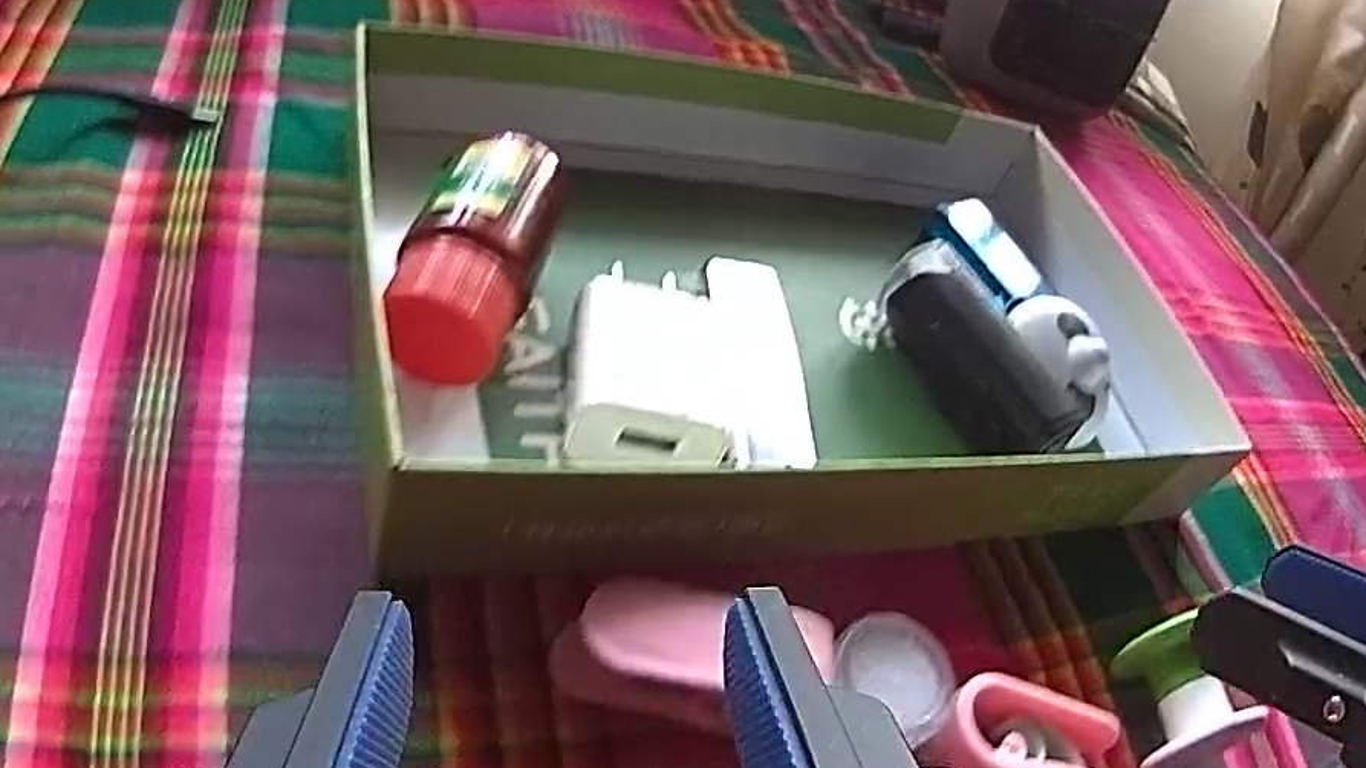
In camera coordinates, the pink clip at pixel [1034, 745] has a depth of 16 cm.
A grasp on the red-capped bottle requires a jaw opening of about 3 cm.
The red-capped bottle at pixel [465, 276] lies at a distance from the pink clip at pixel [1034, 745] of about 15 cm.
